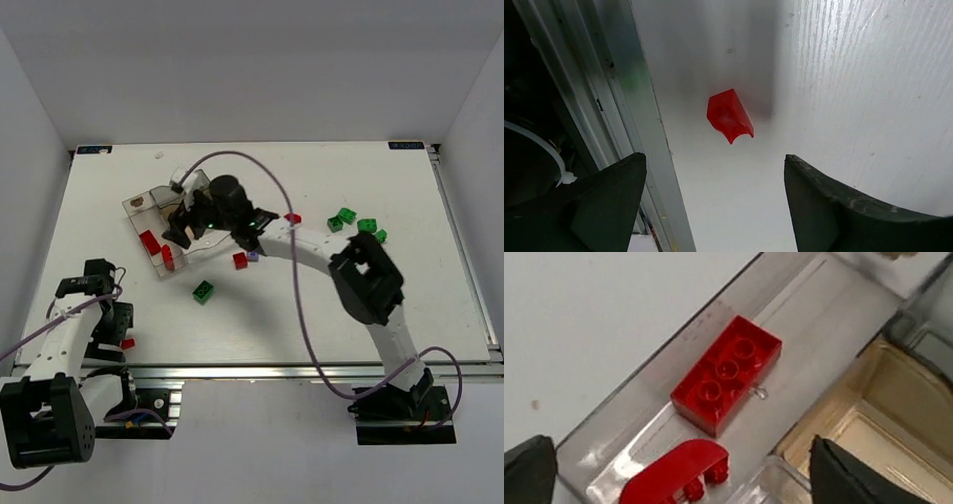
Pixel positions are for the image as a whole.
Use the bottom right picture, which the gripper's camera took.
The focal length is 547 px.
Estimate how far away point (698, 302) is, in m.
0.353
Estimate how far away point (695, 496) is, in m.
0.280
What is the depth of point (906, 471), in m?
0.299
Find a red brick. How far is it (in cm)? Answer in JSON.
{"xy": [727, 375], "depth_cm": 30.8}
